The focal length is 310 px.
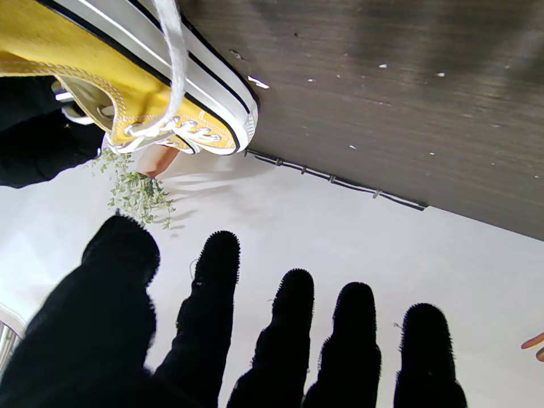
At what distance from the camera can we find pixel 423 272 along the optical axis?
433 mm

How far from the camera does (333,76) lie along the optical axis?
18.0 centimetres

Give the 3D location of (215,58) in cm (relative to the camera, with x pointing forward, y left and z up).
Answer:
(20.4, 3.7, 9.4)

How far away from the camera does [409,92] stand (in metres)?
0.17

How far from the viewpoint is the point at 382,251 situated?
0.45 m

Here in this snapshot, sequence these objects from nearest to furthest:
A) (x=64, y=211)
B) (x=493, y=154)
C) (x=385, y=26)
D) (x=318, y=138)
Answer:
(x=385, y=26)
(x=493, y=154)
(x=318, y=138)
(x=64, y=211)

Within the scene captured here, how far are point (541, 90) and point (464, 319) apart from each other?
38.2 cm

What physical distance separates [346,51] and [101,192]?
2.098 ft

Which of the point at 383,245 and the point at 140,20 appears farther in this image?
the point at 383,245

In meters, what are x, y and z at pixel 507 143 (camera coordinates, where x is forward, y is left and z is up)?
(0.180, -0.133, 0.034)

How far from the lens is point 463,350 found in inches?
16.03

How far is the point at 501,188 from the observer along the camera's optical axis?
0.862 ft

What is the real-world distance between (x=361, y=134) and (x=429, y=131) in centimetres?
6.4

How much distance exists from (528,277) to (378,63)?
40.9 cm

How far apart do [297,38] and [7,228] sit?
34.17 inches

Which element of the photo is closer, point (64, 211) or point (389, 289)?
point (389, 289)

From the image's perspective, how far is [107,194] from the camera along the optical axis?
0.64 m

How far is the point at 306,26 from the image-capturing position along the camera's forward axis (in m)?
0.14

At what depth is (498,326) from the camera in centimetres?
40.0

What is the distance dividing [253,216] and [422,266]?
0.27 m

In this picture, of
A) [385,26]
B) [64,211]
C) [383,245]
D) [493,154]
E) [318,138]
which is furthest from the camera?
[64,211]

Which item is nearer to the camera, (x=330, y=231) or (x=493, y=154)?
(x=493, y=154)

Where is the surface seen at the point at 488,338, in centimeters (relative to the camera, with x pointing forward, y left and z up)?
(40.1, -28.2, -17.5)
